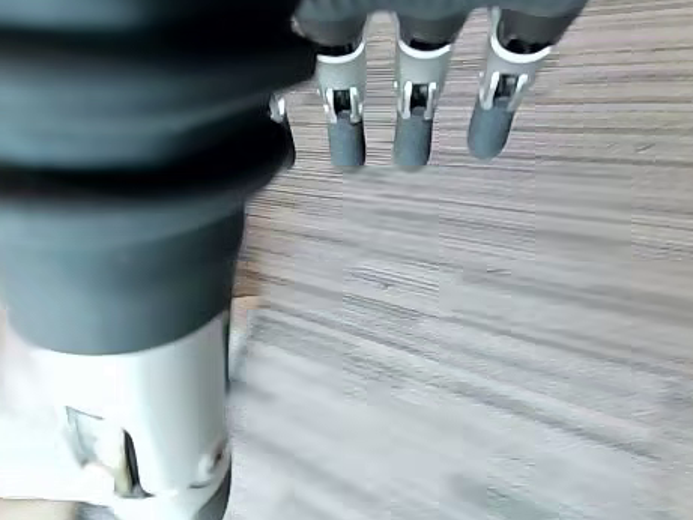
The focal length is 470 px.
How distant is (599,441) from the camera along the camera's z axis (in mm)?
553

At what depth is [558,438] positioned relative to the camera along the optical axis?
0.569 m

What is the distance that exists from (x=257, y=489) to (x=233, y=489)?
4.4 centimetres

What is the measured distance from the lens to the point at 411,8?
76 mm

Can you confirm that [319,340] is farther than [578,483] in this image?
Yes

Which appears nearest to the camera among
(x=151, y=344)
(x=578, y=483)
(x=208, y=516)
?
(x=151, y=344)

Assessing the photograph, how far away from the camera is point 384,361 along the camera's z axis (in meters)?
0.686

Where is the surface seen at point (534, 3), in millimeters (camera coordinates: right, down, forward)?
(30, -41, 78)

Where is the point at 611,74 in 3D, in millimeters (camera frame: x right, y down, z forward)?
(375, -264, 698)

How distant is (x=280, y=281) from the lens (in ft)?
2.673

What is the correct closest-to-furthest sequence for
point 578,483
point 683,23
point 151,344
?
point 151,344, point 578,483, point 683,23

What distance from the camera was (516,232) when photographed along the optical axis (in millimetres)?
677

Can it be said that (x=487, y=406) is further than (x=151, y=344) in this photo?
Yes

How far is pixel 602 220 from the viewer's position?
0.636 meters

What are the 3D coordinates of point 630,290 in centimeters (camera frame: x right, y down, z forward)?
(34.2, 3.7, 59.5)

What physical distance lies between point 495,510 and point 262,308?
45.2 cm

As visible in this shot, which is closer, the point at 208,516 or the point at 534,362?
the point at 208,516

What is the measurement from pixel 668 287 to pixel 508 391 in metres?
0.220

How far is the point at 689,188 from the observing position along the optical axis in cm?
60.9

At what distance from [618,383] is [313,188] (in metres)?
0.547

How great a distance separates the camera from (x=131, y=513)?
75mm

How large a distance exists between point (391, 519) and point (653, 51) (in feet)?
2.373

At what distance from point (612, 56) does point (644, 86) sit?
6.9 centimetres
